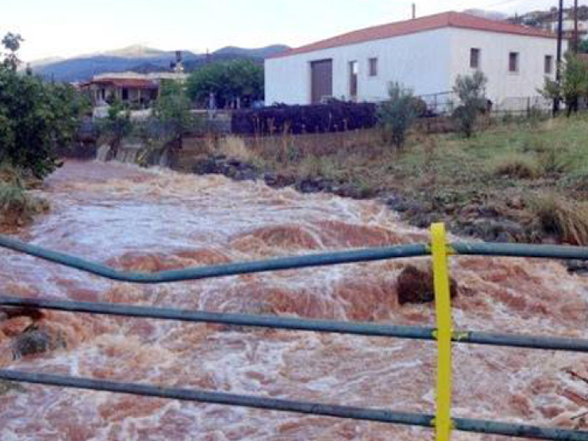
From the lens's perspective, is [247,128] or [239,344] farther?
[247,128]

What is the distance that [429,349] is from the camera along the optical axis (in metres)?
8.35

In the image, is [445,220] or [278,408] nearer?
[278,408]

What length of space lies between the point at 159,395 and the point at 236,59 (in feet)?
207

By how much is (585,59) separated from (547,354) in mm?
28031

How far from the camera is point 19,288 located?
33.6 ft

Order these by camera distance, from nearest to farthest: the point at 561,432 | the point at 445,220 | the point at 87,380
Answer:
the point at 561,432 → the point at 87,380 → the point at 445,220

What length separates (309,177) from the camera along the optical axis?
68.0 ft

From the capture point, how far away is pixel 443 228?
7.60 ft

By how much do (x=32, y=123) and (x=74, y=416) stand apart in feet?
44.8

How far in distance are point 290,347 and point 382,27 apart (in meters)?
35.0

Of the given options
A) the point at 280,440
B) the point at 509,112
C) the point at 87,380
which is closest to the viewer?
the point at 87,380

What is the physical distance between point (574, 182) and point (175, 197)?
9.02m

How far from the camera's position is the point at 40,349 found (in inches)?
327

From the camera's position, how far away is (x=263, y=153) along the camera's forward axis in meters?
25.6

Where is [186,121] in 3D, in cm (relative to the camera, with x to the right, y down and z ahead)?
(-371, -342, 2810)

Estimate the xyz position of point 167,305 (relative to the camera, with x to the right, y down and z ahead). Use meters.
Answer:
(-1.55, 1.05, 10.02)

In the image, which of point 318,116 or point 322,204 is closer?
point 322,204

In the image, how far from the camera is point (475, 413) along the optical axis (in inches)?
267

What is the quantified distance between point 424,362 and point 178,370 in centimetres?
242

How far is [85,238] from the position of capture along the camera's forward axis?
13.4 m

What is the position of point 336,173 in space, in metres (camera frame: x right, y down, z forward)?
(1.09, -1.20, 20.68)

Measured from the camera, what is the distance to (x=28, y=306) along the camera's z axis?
112 inches
